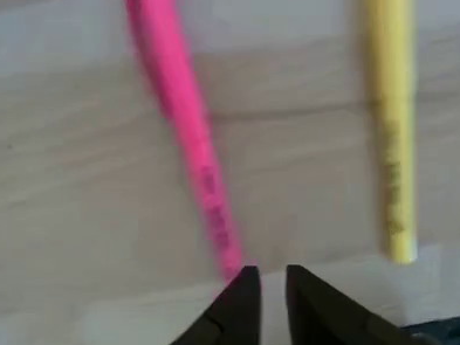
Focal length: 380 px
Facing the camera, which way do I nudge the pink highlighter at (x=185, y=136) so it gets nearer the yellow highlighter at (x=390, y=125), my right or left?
Left
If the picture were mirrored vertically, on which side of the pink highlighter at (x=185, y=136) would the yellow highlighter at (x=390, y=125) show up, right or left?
Right
